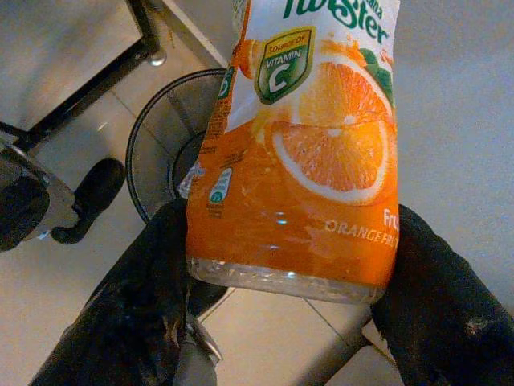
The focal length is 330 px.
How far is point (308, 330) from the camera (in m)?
0.69
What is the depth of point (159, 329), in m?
0.06
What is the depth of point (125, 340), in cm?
5.9
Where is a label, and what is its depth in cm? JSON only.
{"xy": [306, 153], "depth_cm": 7.2}
